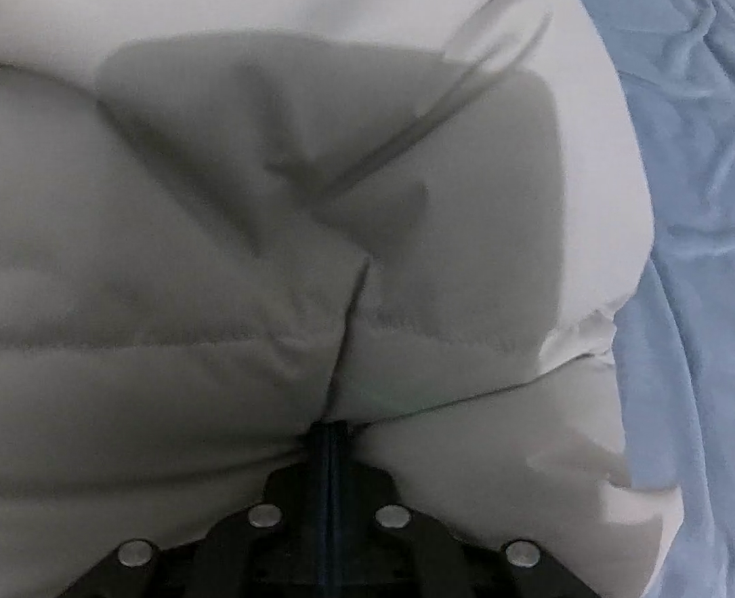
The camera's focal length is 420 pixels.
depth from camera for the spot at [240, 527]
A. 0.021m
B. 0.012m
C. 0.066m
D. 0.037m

C.

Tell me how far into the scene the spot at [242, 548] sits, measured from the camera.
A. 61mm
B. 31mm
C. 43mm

A.

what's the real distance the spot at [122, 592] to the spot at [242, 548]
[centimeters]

2.3cm

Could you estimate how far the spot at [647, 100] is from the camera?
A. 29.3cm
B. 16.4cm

B.

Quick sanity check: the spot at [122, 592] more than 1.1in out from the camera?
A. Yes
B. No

A.

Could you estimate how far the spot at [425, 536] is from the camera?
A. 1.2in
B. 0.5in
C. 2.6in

C.

